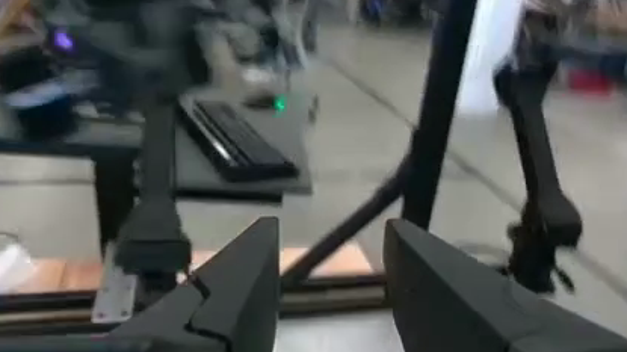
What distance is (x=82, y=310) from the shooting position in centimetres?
63.9

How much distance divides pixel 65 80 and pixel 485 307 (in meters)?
0.310

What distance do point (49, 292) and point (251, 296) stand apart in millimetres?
694

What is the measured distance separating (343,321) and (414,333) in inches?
24.92

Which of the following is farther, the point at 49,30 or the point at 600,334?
the point at 49,30

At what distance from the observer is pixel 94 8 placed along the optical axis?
0.932 ft

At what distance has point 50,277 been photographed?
0.692m

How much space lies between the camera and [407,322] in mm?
93

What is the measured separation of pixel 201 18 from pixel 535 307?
0.931 feet

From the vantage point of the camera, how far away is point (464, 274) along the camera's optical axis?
79 mm

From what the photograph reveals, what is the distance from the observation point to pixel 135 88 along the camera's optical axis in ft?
0.967

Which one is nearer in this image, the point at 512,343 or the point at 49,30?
the point at 512,343

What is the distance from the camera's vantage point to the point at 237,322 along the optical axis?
0.063 meters

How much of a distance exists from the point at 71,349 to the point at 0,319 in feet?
2.327

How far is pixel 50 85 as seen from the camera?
1.007 feet

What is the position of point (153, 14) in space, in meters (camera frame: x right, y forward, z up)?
(-0.097, 0.286, 0.098)

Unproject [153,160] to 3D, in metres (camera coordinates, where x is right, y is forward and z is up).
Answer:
(-0.197, 0.591, 0.019)

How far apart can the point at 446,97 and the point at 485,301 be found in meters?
0.600

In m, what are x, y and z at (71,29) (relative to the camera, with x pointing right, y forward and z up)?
(-0.147, 0.285, 0.089)

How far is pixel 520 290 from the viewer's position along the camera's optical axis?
73mm
